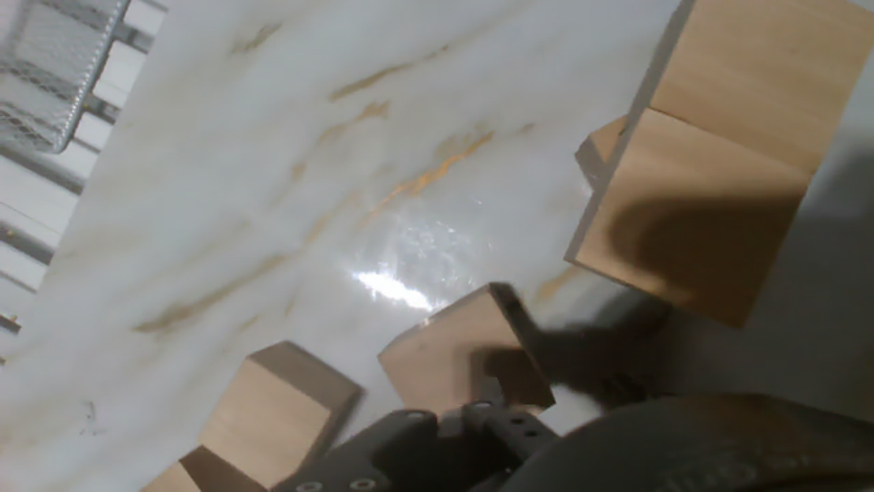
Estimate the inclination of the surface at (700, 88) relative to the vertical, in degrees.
88
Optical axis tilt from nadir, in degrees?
6
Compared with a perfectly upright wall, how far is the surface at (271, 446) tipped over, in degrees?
89
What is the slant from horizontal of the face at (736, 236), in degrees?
1
